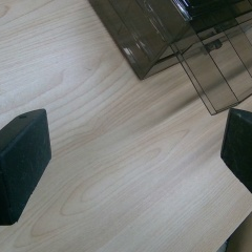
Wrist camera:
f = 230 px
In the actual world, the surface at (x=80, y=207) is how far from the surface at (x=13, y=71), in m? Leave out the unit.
0.152
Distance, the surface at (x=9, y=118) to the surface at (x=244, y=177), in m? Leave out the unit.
0.204
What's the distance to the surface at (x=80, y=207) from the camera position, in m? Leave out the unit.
0.214
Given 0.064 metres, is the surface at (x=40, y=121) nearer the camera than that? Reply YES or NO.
NO.
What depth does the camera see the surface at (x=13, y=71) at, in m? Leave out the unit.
0.232
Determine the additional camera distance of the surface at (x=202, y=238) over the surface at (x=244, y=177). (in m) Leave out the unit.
0.153
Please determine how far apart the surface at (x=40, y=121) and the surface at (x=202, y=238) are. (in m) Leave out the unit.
0.229
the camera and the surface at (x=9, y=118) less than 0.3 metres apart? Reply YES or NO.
YES.
